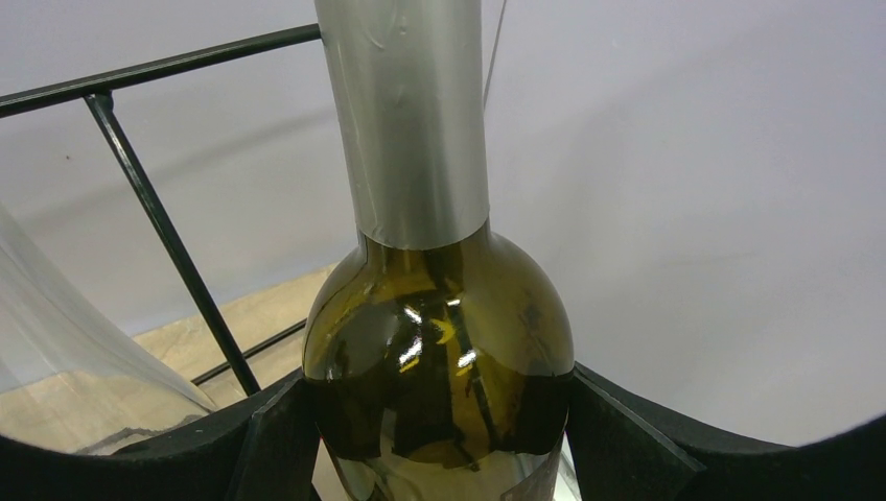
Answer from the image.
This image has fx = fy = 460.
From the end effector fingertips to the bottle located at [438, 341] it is 51 millimetres.
